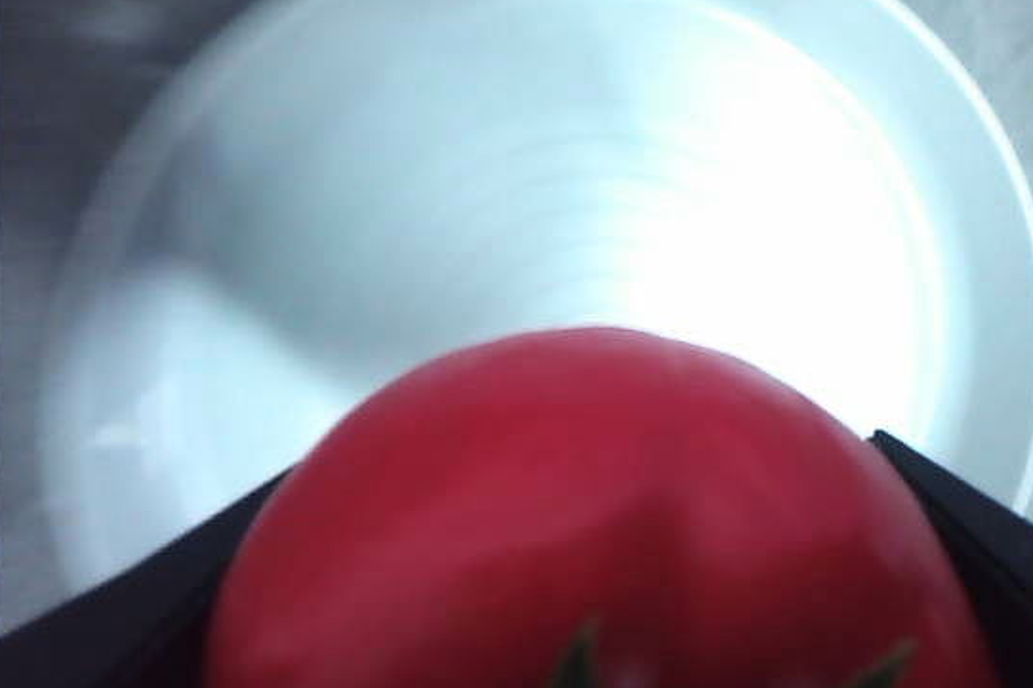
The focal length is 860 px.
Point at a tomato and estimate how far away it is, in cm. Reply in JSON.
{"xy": [549, 481], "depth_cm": 6.9}
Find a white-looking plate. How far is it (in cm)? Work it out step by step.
Pixel: (542, 109)
Opposite edges: (71, 260), (1022, 179)
Apparent span = sqrt((1022 - 71)^2 + (260 - 179)^2) = 954 px
Physical span: about 18.3 cm
Depth = focal length * physical span / apparent span = 860 * 18.3 / 954 = 16.5 cm
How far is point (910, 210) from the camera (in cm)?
18.2
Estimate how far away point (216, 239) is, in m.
0.156
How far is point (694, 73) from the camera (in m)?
0.171
